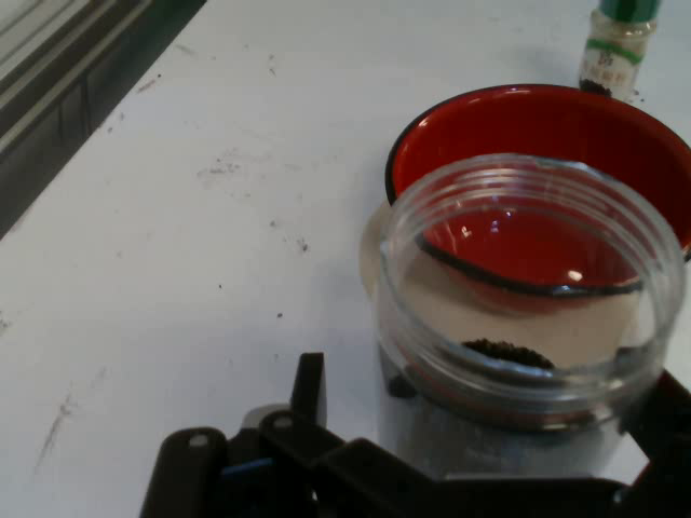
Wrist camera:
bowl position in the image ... (x=540, y=141)
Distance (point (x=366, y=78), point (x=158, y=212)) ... 19.5 centimeters
